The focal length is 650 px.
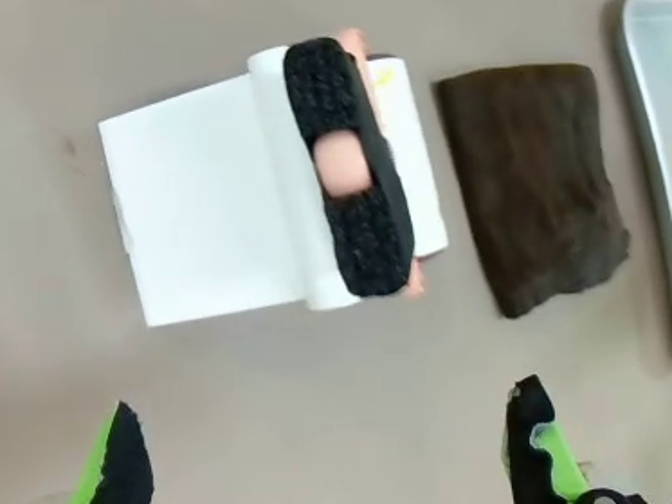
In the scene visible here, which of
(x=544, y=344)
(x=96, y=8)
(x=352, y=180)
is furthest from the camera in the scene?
(x=544, y=344)

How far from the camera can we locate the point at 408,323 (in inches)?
15.31

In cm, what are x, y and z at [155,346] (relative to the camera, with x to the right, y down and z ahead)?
(-8.7, 4.7, 30.8)

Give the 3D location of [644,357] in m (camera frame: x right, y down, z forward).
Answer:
(0.269, 0.094, 0.525)

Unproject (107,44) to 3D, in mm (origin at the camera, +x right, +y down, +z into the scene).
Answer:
(-113, -103, 299)

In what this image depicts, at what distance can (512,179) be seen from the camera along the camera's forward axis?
16.76 inches

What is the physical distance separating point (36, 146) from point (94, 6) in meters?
0.079

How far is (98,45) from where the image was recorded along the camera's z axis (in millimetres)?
297

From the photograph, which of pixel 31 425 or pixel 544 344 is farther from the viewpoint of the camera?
pixel 544 344

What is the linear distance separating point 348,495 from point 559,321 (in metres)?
0.205

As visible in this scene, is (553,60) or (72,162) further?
(553,60)

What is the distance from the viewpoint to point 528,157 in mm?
434

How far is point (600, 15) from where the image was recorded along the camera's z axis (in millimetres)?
519

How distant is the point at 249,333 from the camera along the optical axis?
33.4cm

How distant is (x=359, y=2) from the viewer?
1.250 feet

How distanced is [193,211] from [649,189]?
1.401ft

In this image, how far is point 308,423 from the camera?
351mm

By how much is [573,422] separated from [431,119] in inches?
10.05

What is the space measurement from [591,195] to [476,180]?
0.117m

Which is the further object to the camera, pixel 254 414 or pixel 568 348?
pixel 568 348

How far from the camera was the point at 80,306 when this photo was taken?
289 mm

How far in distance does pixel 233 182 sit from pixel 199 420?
12.4 centimetres

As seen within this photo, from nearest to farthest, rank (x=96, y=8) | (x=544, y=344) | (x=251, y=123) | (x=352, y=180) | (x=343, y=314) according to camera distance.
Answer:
(x=352, y=180) → (x=251, y=123) → (x=96, y=8) → (x=343, y=314) → (x=544, y=344)
